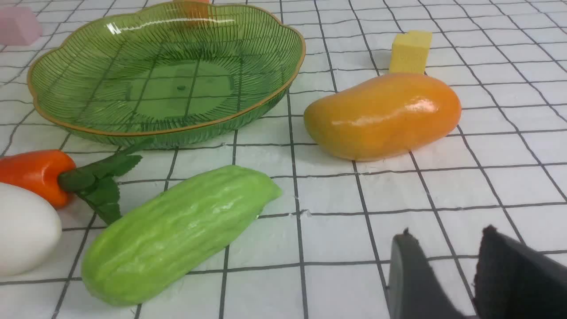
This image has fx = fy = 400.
Query: Do you think the point at (363, 190) or the point at (376, 20) is closer to the camera?
Result: The point at (363, 190).
Query: Check the photo: how much farther is the point at (10, 100) than the point at (180, 137)? No need to be exact. Write numbers in words.
Result: Ten centimetres.
Query: Give the depth of the point at (116, 225) relative to the camera. No need to be exact. Write numbers in words.
Result: Twenty-three centimetres.
Query: Estimate, in the real 3D scene, the distance from the point at (10, 100) to the point at (116, 225). No need to be exact. Write numbers in words.
Result: Twenty-eight centimetres.
Query: i need the depth for the point at (411, 110)
No need to be exact. Write numbers in words.
Result: Twenty-nine centimetres.
